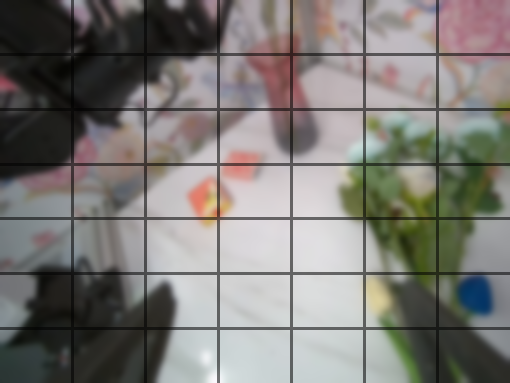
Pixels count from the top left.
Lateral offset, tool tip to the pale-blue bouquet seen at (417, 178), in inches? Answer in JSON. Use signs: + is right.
{"right_in": 7.6}
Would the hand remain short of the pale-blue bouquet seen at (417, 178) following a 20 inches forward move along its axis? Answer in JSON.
{"value": false}
